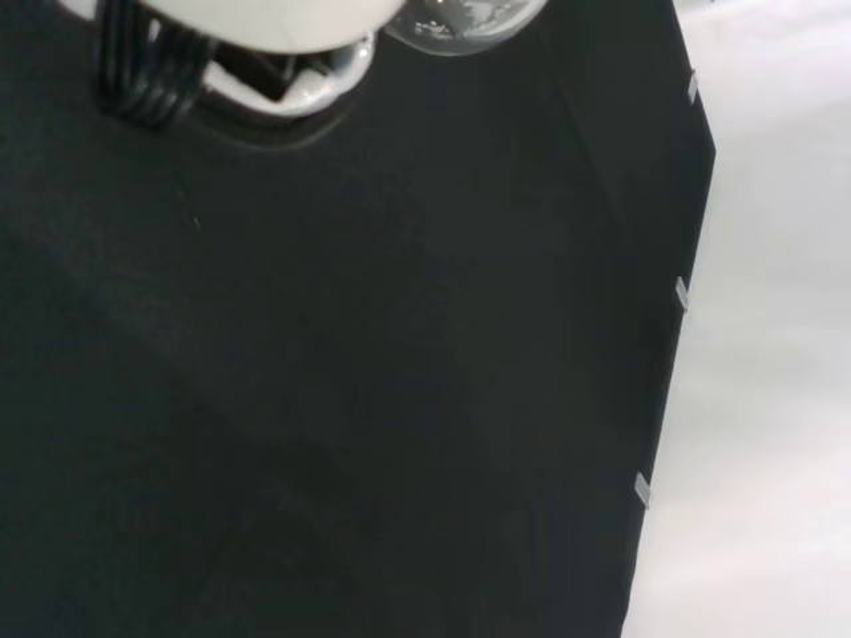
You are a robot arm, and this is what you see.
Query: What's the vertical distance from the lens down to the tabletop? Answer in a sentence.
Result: The camera is at 280 mm.
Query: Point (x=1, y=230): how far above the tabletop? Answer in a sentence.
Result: It's 0 mm up.
